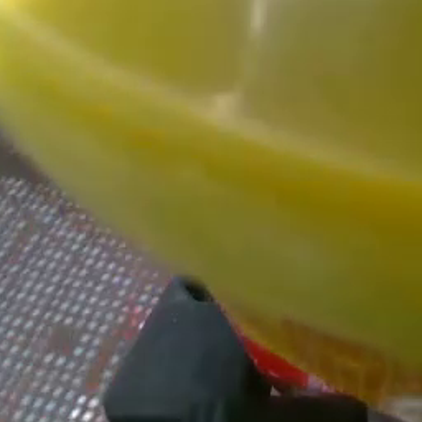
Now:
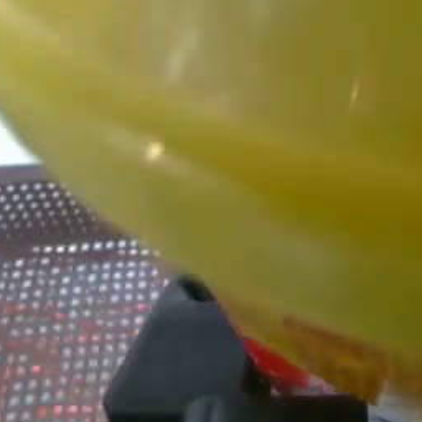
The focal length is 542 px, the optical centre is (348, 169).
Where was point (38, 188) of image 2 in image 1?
hidden
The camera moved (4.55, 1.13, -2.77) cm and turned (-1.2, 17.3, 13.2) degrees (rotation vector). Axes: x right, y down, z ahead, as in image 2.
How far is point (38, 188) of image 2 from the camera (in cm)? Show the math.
Same point in image 1: hidden, so can't triangulate
Depth: about 43.1 cm
